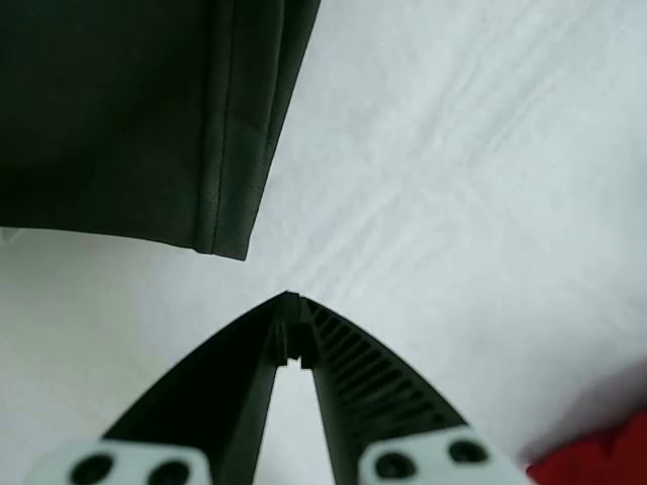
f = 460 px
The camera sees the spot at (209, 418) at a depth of 84 mm.
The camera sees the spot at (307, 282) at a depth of 178 mm.
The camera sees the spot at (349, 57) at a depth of 138 mm.
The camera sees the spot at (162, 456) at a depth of 74 mm.
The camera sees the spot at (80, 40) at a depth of 125 mm.
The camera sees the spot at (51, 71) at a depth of 129 mm.
